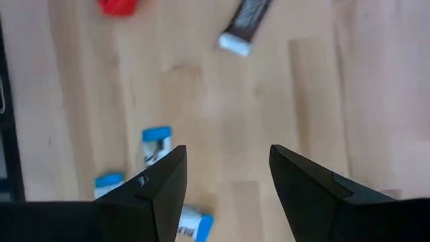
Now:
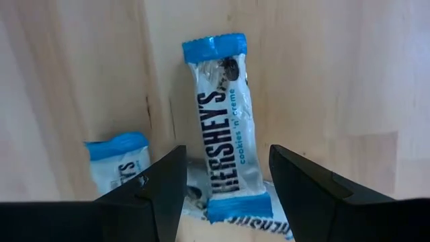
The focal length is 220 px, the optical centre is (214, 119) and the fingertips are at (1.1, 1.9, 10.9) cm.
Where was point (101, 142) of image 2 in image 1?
[101, 178]
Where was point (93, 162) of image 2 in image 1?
[96, 188]
